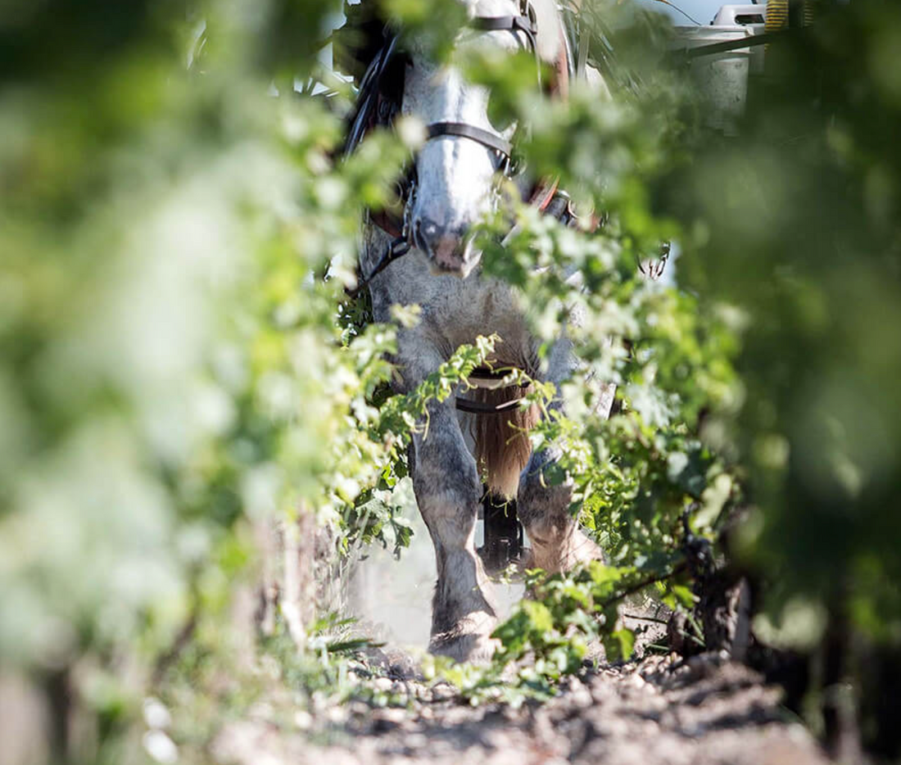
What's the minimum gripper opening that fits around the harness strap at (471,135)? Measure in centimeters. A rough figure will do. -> 4 centimetres
